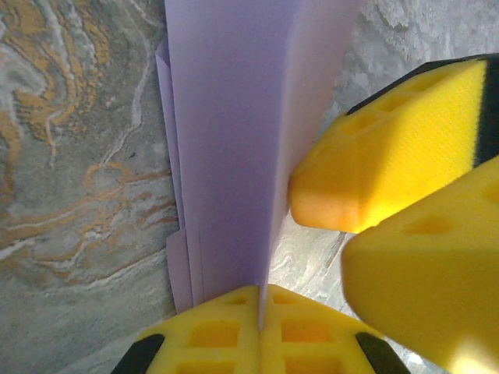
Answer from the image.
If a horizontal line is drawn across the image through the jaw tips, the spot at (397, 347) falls below it.
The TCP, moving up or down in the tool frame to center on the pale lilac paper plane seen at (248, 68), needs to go 6.5 cm up.
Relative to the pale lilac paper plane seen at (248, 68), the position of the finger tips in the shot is lower.
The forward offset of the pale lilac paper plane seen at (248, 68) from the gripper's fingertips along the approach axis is 1 inch.
